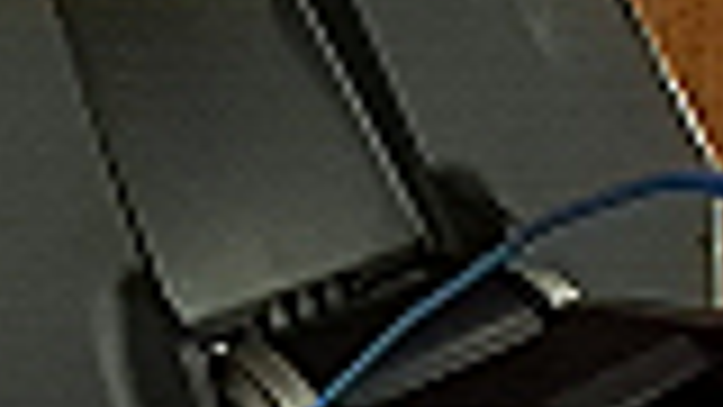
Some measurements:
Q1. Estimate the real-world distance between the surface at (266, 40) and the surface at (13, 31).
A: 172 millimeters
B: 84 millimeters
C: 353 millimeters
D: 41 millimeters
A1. A: 172 millimeters

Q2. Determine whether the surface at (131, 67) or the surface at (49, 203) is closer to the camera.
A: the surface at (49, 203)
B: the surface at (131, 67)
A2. A: the surface at (49, 203)

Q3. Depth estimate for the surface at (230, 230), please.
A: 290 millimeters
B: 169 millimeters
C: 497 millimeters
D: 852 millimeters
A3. C: 497 millimeters

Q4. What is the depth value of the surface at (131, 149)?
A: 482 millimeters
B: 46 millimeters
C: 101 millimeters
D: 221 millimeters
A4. A: 482 millimeters

